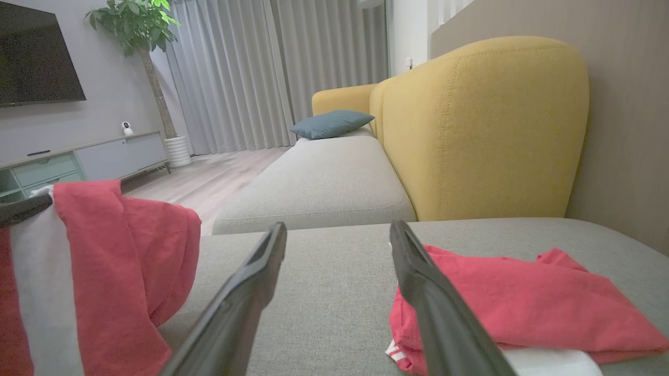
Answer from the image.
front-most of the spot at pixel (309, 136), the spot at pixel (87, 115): The spot at pixel (309, 136)
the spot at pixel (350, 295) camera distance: 0.30 metres
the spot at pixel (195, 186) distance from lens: 2.34 metres
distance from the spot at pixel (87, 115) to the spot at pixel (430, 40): 3.11 metres
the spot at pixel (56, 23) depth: 2.02 metres
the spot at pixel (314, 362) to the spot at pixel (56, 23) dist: 3.44 metres
